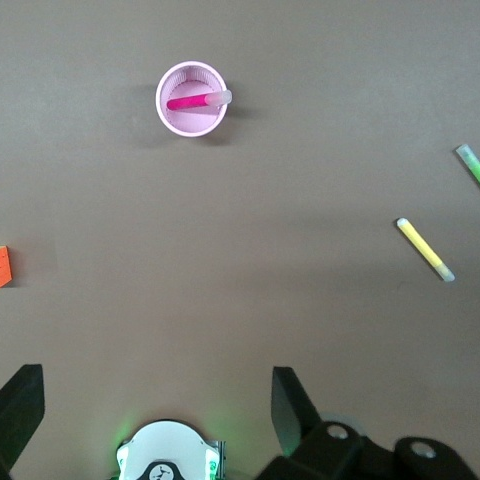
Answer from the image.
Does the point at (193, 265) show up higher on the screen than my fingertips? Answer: yes
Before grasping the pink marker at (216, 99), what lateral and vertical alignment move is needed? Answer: 0.05 m right; 0.21 m up
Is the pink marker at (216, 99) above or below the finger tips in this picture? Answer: above
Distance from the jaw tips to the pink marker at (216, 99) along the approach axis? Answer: ~0.33 m
